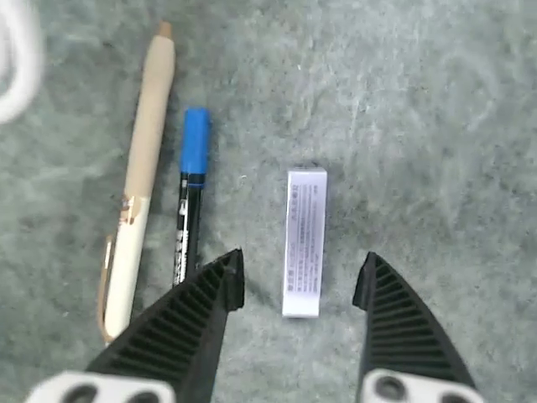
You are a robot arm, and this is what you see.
Question: A person faces the camera. To push the marker located at (x=190, y=202) toward the small white eraser located at (x=304, y=243), which way should they slide it, their left or right?
Answer: Left

Question: Looking at this photo, which side of the marker located at (x=190, y=202) holds the small white eraser located at (x=304, y=243), left or right?
Answer: Right

